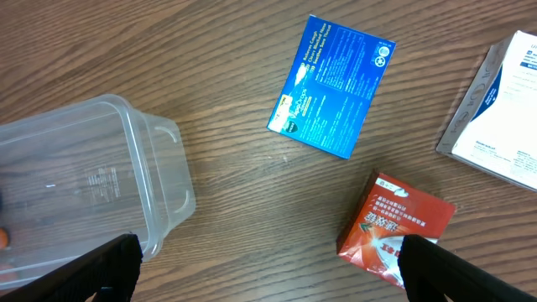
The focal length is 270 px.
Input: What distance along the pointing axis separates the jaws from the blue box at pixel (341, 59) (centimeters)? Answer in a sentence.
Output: Along where the gripper points, the separation between its tips and the blue box at pixel (341, 59) is 19cm.
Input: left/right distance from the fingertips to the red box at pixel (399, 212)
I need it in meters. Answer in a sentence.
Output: Seen from the wrist camera, the red box at pixel (399, 212) is offset from the fingertips by 0.12m right.
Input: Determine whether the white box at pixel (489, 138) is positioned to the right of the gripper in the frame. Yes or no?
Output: yes
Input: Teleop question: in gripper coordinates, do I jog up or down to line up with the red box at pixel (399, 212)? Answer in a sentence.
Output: To aim directly at the red box at pixel (399, 212), the end effector must shift, in its own frame, down.
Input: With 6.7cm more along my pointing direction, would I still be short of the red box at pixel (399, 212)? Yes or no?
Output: yes
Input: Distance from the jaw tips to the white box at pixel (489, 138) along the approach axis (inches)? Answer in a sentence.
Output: Moving straight along its axis, the tool tip reaches the level of the white box at pixel (489, 138) after 5in.
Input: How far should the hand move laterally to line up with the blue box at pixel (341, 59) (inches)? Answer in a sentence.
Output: Measured sideways from the fingers, the position of the blue box at pixel (341, 59) is 3in right.
